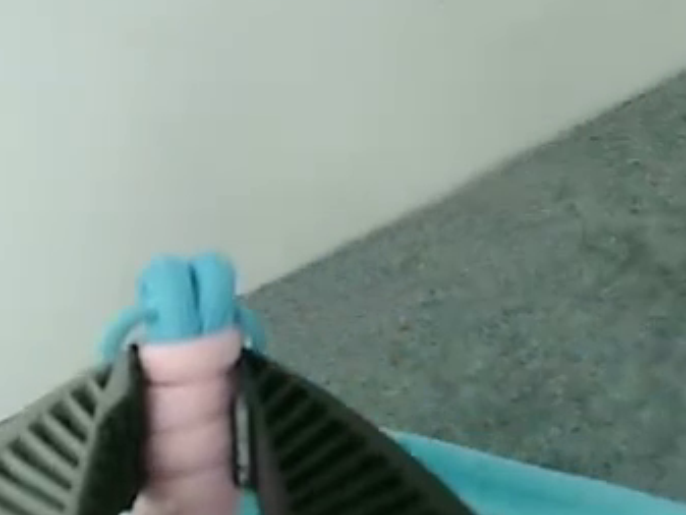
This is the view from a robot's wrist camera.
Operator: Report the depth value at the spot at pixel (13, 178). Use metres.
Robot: 0.44
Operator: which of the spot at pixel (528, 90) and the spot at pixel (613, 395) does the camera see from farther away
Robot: spot at pixel (528, 90)
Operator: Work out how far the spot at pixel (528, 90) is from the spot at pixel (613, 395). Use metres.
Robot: 0.20
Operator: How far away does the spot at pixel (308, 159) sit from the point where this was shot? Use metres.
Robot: 0.52
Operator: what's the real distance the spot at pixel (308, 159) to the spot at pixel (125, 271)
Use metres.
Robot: 0.12
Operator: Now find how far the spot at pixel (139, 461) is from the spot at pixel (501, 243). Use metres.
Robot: 0.40
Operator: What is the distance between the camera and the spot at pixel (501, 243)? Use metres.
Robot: 0.50
